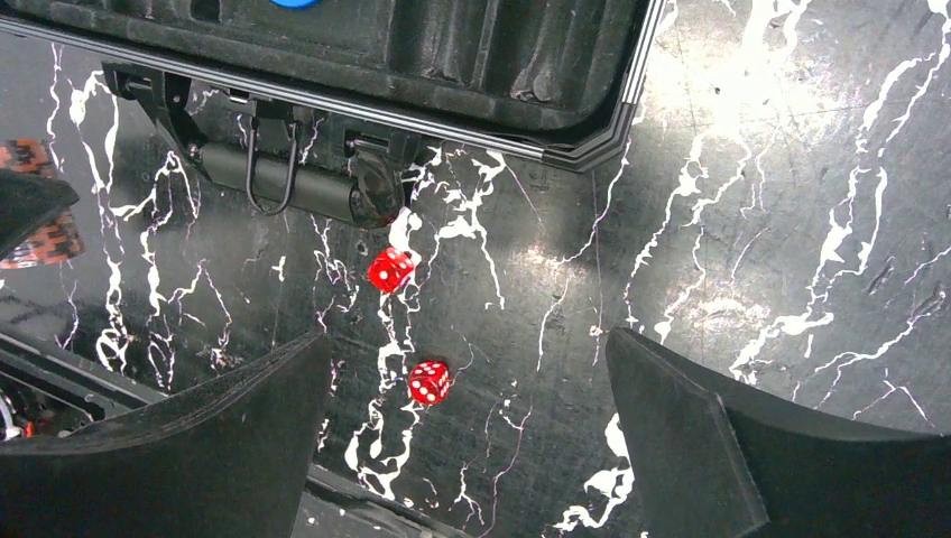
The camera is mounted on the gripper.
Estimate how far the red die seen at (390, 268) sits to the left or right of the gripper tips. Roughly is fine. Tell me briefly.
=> My estimate is 4 cm left.
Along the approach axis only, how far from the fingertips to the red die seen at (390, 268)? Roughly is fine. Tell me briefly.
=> Roughly 8 cm.
